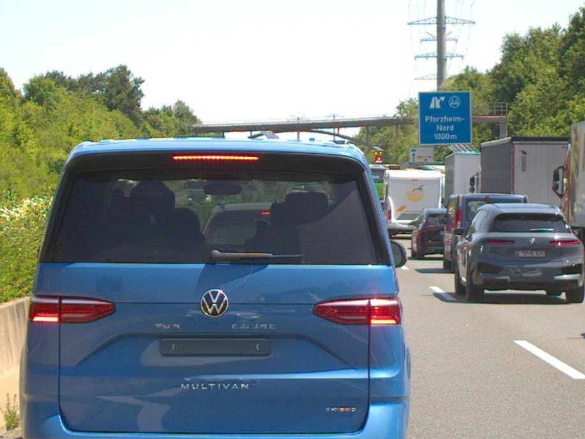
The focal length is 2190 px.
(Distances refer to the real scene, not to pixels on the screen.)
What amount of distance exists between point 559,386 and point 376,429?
9518 millimetres

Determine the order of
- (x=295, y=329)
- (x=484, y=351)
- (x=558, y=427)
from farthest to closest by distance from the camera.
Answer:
(x=484, y=351), (x=558, y=427), (x=295, y=329)

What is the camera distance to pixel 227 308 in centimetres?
979

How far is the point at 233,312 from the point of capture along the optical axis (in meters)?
10.1

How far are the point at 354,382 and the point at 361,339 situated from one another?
0.66 feet

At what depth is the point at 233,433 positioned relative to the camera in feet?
33.2

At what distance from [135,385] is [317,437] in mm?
875

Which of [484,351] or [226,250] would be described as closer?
[226,250]

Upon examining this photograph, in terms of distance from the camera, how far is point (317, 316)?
10.1 meters

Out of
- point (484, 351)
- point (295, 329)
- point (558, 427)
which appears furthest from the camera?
point (484, 351)

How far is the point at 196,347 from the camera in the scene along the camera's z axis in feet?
33.2

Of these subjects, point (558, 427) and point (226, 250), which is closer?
point (226, 250)

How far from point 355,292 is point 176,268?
835mm

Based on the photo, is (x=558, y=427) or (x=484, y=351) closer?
(x=558, y=427)

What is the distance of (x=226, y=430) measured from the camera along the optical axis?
10095 millimetres

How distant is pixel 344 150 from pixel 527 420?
641 cm

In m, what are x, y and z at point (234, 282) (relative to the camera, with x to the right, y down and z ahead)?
(-0.27, 0.29, 10.09)

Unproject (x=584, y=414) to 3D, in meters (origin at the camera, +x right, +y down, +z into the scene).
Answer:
(2.25, 1.49, 16.80)

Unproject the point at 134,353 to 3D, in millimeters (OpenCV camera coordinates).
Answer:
(-730, 620, 10142)

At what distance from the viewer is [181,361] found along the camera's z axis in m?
10.1

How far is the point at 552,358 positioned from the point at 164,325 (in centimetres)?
1357

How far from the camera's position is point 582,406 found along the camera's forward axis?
17.5 metres

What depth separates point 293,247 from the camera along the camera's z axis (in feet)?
33.5
